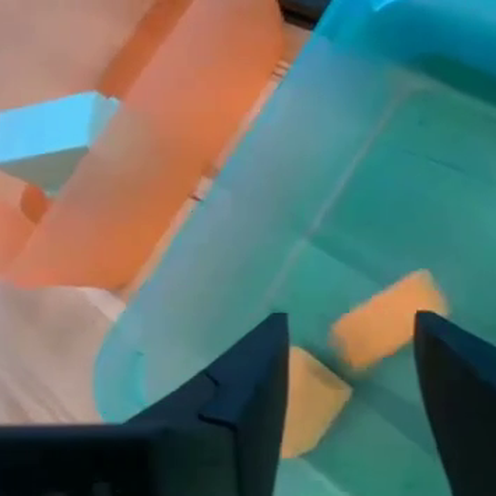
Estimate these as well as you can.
Give me the fingertip distance to the teal block at pixel (50, 136). Measure in cm. Digits only. -> 18.9
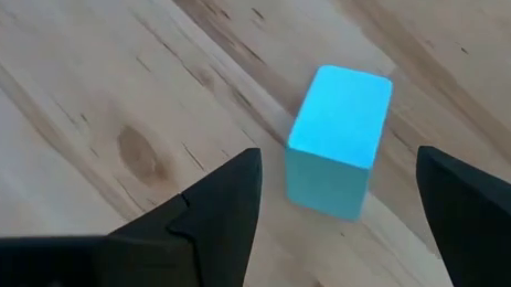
Give me the fingertip distance to the teal block. Measure in cm. Digits only. -> 1.5
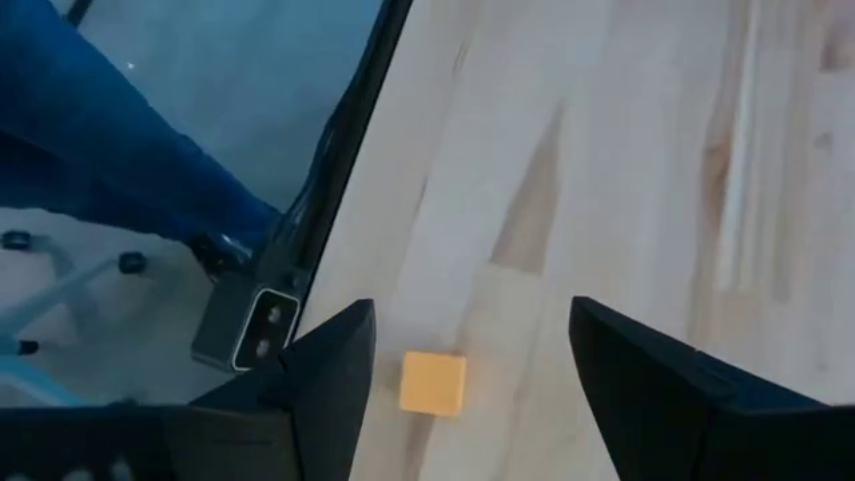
Give me the fingertip distance to the single orange block. Measure in cm. Digits only. -> 12.1
